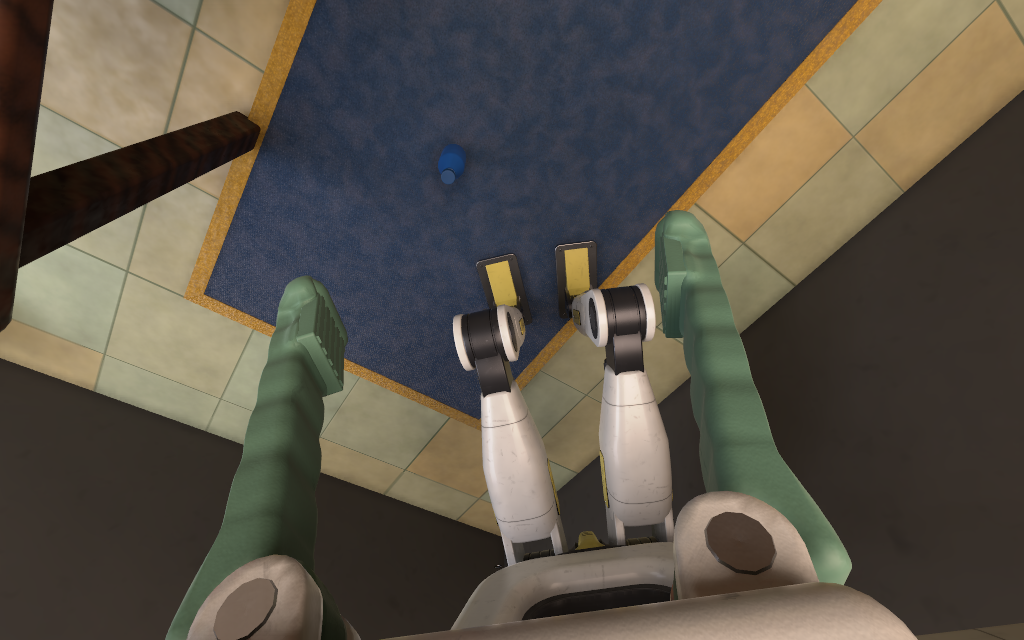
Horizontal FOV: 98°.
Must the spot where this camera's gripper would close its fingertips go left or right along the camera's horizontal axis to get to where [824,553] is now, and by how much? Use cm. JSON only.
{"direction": "right", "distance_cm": 5.4}

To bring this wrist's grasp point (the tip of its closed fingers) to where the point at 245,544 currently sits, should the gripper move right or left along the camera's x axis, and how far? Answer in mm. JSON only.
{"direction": "left", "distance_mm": 42}

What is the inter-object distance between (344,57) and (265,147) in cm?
26.8

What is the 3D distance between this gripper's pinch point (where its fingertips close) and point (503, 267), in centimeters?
97.9

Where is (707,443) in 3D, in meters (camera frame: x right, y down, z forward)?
(0.040, 0.025, 0.091)

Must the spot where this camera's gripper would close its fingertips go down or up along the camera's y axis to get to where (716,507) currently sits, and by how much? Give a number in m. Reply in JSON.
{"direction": "down", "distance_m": 0.046}

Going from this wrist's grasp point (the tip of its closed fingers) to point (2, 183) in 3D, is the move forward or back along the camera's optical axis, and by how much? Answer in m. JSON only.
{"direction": "forward", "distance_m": 0.181}

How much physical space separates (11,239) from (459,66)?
762 millimetres

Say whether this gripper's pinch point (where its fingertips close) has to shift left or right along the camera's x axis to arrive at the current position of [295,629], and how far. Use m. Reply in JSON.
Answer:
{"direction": "left", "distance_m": 0.025}

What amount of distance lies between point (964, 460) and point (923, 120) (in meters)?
0.76

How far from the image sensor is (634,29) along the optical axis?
0.89m

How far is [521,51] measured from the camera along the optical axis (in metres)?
0.90

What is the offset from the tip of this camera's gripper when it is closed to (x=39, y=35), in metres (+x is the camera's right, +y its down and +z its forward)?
(-0.332, -0.189, 0.143)

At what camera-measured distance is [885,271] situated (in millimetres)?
1057

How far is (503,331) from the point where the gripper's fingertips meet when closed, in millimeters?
504

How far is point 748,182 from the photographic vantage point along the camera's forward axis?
1.08 meters

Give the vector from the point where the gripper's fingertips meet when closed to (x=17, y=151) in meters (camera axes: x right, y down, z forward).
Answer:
(-0.386, -0.118, 0.178)

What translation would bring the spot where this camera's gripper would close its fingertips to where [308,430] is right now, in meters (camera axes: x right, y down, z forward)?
(-0.048, 0.046, -0.056)

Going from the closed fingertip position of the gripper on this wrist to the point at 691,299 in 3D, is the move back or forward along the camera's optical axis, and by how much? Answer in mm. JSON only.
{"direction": "back", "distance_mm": 51}

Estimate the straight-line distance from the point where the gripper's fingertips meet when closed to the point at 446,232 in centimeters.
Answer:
96.4
